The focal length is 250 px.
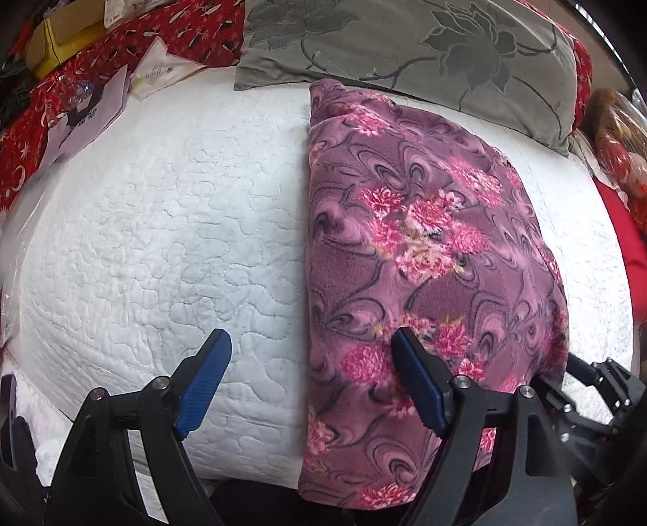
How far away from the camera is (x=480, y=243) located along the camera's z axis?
122 millimetres

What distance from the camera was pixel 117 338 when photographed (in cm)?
12.7

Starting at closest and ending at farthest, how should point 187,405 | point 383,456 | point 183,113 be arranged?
point 187,405, point 383,456, point 183,113

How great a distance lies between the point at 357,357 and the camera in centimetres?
10.0

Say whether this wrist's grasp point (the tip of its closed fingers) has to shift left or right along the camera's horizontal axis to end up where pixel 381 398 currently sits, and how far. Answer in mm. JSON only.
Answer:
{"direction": "right", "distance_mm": 29}

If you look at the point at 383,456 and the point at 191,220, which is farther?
the point at 191,220

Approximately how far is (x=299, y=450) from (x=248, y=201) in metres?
0.165

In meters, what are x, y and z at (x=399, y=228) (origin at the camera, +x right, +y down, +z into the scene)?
(0.045, -0.020, 0.124)

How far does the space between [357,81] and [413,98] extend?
8.4 centimetres

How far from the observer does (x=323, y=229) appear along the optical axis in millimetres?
123

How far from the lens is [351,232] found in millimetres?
119

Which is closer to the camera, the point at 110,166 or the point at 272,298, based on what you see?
the point at 272,298

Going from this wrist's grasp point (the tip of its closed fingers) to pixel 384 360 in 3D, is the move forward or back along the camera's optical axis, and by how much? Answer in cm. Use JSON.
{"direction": "back", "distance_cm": 3.1}

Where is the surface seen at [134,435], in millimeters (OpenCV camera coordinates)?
(-112, 106, 97)

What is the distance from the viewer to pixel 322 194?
131mm

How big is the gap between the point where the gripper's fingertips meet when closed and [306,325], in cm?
0.8

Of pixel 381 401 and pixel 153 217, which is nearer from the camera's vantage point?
pixel 381 401

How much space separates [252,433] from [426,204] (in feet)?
0.538

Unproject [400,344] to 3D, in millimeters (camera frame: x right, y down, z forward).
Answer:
(36, 32, 96)

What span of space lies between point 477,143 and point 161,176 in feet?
0.949

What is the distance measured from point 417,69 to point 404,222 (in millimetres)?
283

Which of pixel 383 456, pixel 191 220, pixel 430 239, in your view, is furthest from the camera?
pixel 191 220

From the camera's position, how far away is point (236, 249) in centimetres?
15.5

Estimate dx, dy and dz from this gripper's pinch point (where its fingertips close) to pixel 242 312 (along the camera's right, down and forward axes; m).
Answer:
(-0.041, -0.008, 0.008)

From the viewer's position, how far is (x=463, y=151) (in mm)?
168

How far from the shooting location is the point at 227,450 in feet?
0.357

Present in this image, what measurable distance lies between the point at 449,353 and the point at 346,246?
0.240 ft
